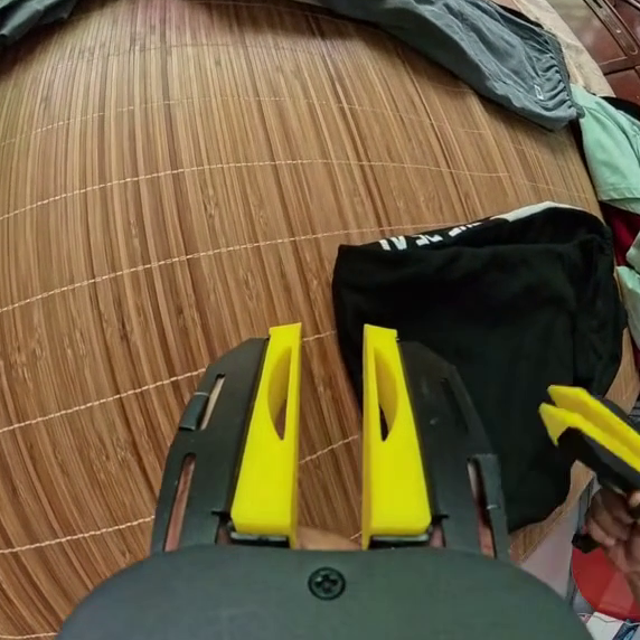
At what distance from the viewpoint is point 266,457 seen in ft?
0.239

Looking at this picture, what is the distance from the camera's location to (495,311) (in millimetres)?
252

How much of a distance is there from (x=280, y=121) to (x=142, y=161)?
0.101 metres

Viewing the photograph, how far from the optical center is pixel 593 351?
0.322 meters

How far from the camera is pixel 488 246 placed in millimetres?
243

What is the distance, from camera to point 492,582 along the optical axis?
1.60 inches

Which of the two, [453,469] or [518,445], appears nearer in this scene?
[453,469]

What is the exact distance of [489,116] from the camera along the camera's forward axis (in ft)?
1.103

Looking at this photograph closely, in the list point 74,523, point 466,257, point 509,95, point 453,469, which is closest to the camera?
point 453,469

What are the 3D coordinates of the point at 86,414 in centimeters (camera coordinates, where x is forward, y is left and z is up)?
(13.8, 12.6, -4.9)

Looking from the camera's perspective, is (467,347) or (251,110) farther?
(467,347)

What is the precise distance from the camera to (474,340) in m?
0.242

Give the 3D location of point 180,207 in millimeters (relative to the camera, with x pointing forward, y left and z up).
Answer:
(172, 82, 67)

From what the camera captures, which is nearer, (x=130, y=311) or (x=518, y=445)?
(x=130, y=311)

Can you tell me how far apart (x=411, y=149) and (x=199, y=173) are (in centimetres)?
18.7

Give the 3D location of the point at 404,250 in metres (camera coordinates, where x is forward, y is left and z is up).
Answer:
(0.203, -0.056, 0.047)

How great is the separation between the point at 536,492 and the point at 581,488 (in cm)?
21.0

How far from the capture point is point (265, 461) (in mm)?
72

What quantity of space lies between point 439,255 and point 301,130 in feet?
0.447

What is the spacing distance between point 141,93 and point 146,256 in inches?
4.87

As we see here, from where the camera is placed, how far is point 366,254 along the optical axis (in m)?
0.198

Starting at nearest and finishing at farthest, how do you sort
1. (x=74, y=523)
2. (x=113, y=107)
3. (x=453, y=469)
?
(x=453, y=469)
(x=74, y=523)
(x=113, y=107)

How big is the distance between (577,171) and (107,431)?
781mm
